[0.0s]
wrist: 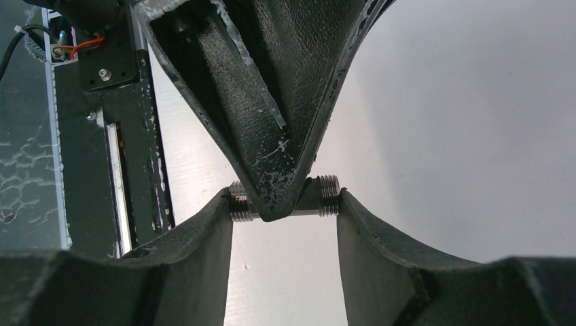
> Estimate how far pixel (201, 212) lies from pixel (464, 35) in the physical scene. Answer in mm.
371
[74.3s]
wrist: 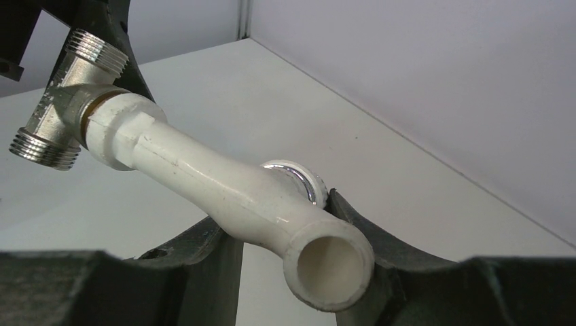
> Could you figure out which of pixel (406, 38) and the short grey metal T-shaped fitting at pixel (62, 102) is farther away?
pixel (406, 38)
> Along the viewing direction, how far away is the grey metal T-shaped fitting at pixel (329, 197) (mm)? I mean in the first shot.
134
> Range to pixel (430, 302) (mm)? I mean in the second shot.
48
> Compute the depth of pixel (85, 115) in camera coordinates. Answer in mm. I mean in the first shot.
352
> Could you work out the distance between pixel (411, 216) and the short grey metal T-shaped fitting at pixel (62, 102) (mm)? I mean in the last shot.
520
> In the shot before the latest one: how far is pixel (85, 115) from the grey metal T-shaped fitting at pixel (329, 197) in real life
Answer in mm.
352
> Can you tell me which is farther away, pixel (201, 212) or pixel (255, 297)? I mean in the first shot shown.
pixel (255, 297)
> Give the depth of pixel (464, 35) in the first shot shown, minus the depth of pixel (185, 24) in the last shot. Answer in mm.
-418
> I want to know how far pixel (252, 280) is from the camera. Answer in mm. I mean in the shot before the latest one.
311
